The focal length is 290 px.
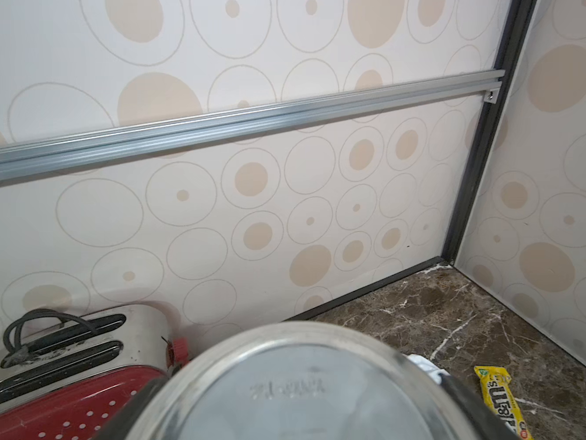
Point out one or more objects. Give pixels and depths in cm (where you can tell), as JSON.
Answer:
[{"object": "red toaster", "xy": [58, 388], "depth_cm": 35.7}, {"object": "held jar", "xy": [294, 410]}]

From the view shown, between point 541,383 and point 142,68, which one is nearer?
point 142,68

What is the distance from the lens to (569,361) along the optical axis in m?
0.538

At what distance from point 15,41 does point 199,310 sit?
44.6 cm

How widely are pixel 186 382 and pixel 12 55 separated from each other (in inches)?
16.42

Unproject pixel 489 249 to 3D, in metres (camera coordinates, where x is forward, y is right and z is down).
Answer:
(0.730, 0.501, 0.072)

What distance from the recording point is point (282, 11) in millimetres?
411

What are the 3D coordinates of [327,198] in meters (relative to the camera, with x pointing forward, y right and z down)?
(0.591, 0.070, -0.040)

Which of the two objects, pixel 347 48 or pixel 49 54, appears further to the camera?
pixel 347 48

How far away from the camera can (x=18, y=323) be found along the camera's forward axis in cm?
41.9

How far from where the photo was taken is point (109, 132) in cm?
37.5

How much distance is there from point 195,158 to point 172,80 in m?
0.103

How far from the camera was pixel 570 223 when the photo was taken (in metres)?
0.559

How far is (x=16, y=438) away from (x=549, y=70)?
0.953m

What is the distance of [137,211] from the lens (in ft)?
1.488

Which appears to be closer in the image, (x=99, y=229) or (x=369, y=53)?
(x=99, y=229)

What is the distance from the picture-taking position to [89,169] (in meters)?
0.403

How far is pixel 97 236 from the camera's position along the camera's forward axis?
1.460ft
